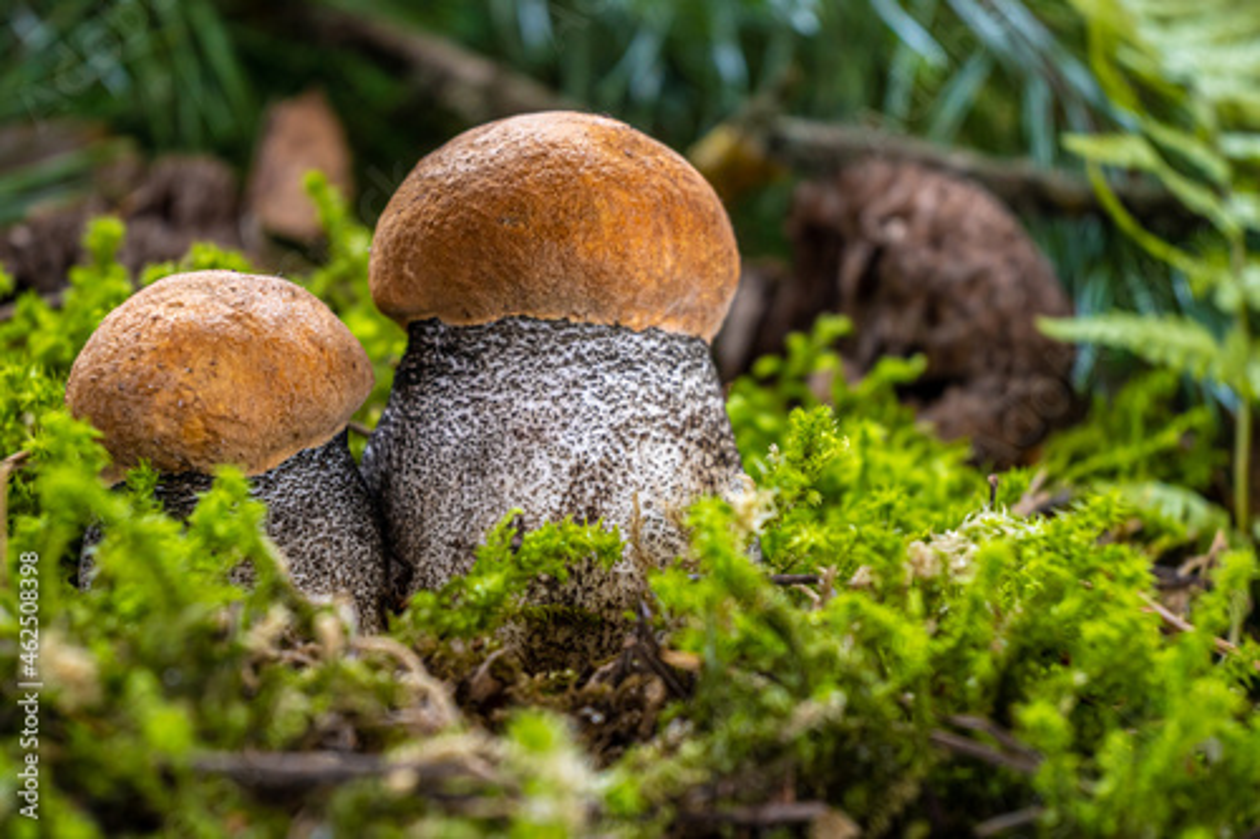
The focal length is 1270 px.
Question: How much farther off is pixel column 447, row 558 than pixel column 437, row 643 (cm)? Leave out the unit.
Answer: 2.2

Question: Estimate the camera's range to the small mushroom with orange cap seen at column 550, row 348. (Unit: cm) Leave out the unit.
Answer: 16.5

Question: What's the camera's distance to pixel column 1, row 409 (cm)? Leave out the unit.
Answer: 16.9

Question: From this vantage point, how far off is the mushroom stem seen at column 550, row 444 (cm)? Leave out the unit.
Answer: 16.4

Question: Estimate depth: pixel column 452, row 366. (Unit: cm) Leave out the unit.
Answer: 16.8

